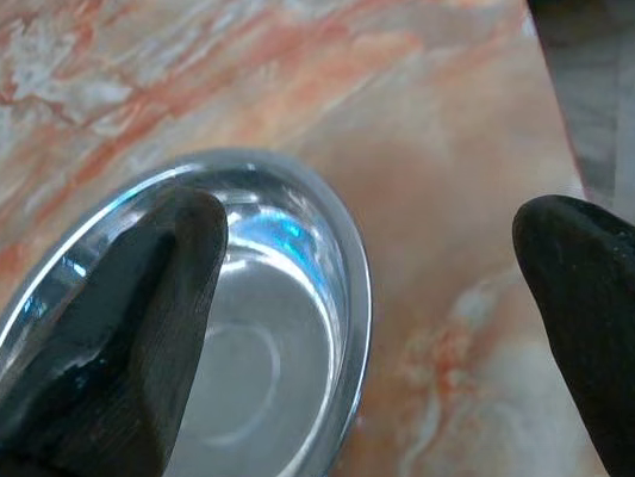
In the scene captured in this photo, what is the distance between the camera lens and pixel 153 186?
185 mm

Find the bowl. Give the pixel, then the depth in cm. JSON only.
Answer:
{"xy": [246, 371], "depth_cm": 17.8}

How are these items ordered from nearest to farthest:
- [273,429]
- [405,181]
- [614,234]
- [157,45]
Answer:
[614,234]
[273,429]
[405,181]
[157,45]

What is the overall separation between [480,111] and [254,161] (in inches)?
3.89

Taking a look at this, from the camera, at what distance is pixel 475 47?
219mm

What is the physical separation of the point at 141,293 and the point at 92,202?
0.821 feet

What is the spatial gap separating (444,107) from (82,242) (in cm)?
16.1

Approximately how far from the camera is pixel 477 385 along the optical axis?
0.473 feet

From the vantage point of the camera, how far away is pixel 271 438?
0.162m

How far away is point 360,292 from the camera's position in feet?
0.410

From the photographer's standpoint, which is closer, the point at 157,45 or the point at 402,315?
the point at 402,315

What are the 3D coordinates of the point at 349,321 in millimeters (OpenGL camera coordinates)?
(8, -21, -122)

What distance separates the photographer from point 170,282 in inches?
2.76

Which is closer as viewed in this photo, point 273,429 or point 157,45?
point 273,429

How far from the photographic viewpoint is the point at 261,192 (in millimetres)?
178

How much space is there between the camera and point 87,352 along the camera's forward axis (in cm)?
5.7

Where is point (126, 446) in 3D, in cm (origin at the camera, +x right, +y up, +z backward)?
(-2.4, -2.7, -6.2)

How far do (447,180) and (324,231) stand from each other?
64 millimetres
